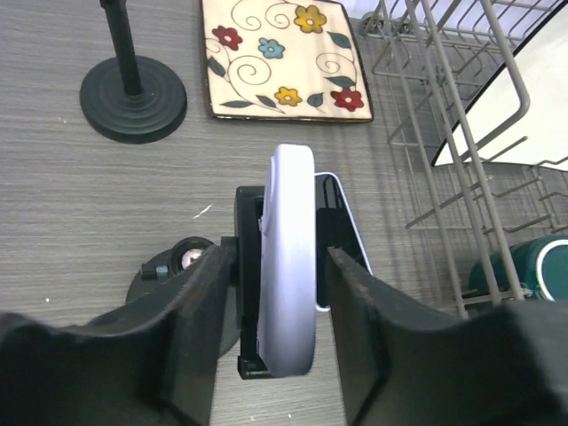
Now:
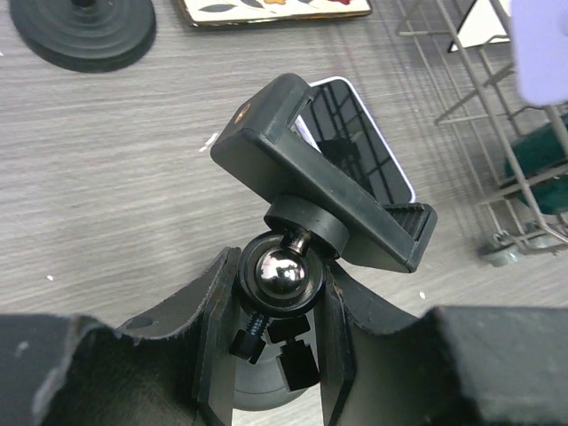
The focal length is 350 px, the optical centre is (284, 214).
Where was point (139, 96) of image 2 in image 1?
[157, 166]
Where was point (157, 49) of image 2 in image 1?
[181, 130]
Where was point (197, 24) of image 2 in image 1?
[216, 115]
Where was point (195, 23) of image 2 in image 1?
[214, 115]
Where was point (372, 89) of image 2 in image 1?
[361, 185]
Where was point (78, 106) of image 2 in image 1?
[108, 168]
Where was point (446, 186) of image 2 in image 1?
[414, 286]
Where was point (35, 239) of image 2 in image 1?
[45, 266]
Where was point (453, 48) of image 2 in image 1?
[436, 163]
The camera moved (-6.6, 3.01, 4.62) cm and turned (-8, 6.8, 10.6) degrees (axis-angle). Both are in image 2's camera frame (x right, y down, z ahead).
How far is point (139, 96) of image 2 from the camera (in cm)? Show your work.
In image 1: (157, 166)
Lens distortion: small
Corrected for the turn = (157, 166) rotated by (8, -6.8, -10.6) degrees = (92, 142)
Shift in x = 92 - 139 = -47 px
Pixels from centre = 92 - 284 = -192 px
Depth = (focal length * move right - pixels from centre * move ahead) / shift = (350 * (-6.6) - (-192) * 4.62) / (-47) = (-2310 - (-887.04)) / (-47) = -1422.96 / (-47) = 30.3 cm
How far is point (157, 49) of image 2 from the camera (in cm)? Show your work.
In image 1: (181, 130)
Lens distortion: small
Corrected for the turn = (181, 130) rotated by (8, -6.8, -10.6) degrees = (109, 98)
Shift in y = 98 - 49 = 49 px
Pixels from centre = 98 - 214 = -116 px
Depth = (focal length * move down - pixels from centre * move ahead) / shift = (350 * 3.01 - (-116) * 4.62) / 49 = (1053.5 - (-535.92)) / 49 = 1589.42 / 49 = 32.4 cm
